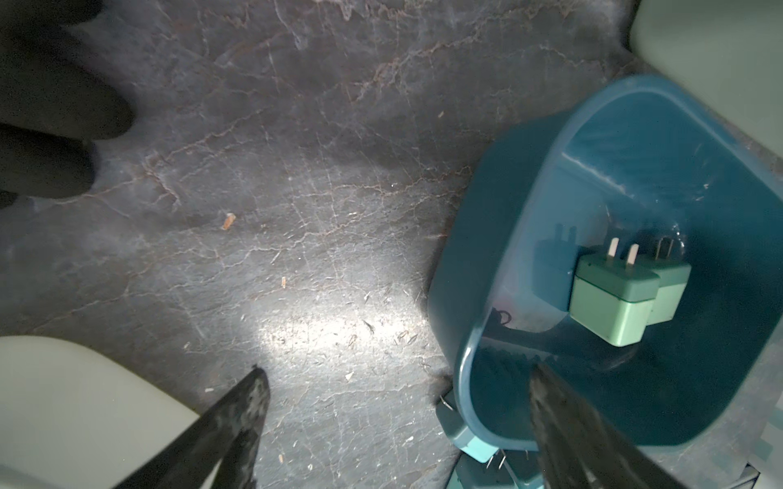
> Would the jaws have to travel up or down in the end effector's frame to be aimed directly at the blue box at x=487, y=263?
Up
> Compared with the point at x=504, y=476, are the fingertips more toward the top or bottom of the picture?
Top
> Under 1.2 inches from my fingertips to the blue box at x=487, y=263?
No
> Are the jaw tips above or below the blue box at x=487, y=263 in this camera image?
Below
